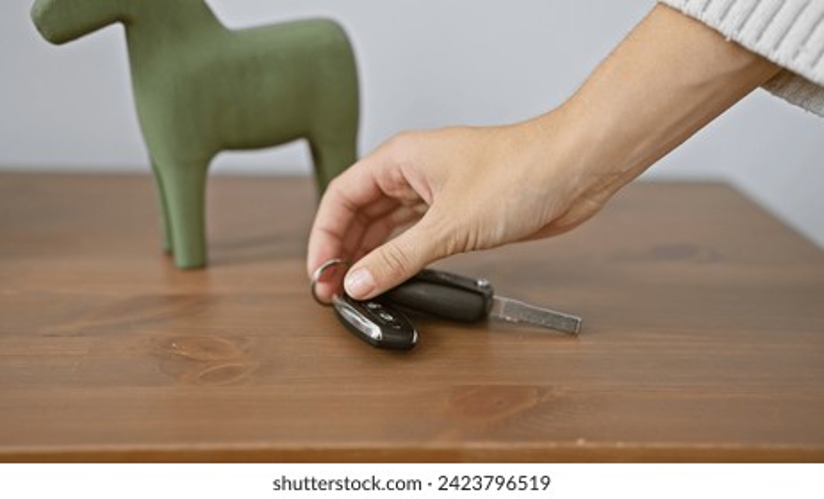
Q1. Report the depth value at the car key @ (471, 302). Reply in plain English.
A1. Approximately 76.7 cm.

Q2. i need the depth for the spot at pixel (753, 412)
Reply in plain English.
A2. Roughly 68.6 cm from the viewpoint.

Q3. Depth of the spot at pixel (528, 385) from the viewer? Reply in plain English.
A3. Approximately 71.0 cm.

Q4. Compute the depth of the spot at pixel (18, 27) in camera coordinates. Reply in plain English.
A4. It's about 101.6 cm away.

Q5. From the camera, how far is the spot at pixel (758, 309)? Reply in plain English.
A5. 80.7 cm, roughly.

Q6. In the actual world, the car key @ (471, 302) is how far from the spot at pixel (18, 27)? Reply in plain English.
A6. That's roughly 42.7 cm.

